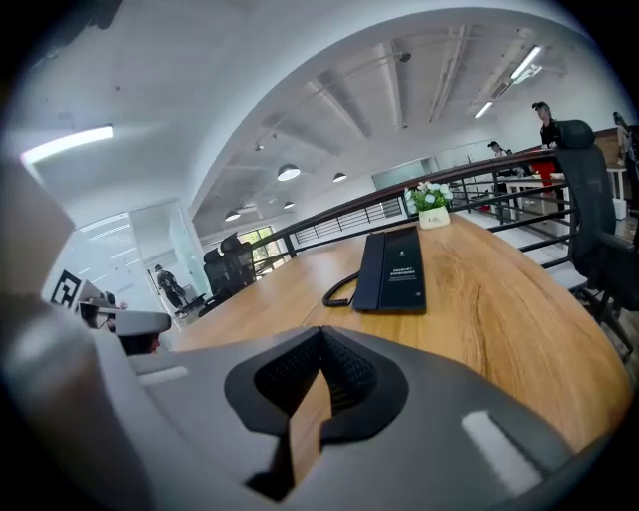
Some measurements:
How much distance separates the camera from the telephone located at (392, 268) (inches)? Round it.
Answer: 10 inches
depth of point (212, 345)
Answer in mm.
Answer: 301 millimeters
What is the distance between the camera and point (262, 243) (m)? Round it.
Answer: 1.53 meters
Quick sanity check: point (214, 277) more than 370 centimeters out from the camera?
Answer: No
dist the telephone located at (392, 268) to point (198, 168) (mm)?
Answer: 2826 millimeters
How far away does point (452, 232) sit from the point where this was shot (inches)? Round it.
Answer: 17 inches
